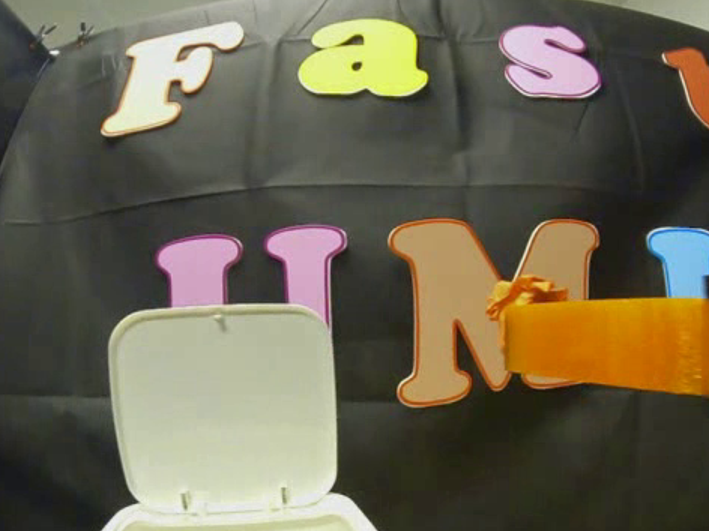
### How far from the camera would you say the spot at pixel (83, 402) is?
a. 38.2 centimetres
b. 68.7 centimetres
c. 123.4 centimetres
b. 68.7 centimetres

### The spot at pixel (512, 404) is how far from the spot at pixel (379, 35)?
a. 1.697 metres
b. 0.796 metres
b. 0.796 metres

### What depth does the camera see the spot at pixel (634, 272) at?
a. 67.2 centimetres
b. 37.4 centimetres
a. 67.2 centimetres

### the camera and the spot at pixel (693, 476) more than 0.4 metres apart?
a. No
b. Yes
b. Yes

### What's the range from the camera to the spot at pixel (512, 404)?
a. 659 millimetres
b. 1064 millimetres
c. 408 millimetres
a. 659 millimetres

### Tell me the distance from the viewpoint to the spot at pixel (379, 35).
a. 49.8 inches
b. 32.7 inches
b. 32.7 inches

